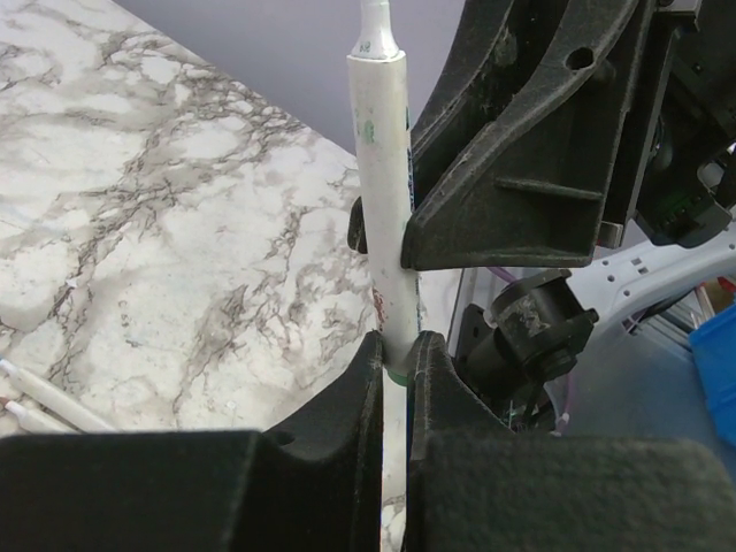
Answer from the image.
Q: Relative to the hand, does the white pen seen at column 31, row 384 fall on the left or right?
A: left
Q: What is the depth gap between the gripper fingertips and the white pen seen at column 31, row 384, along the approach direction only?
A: ~0.067 m
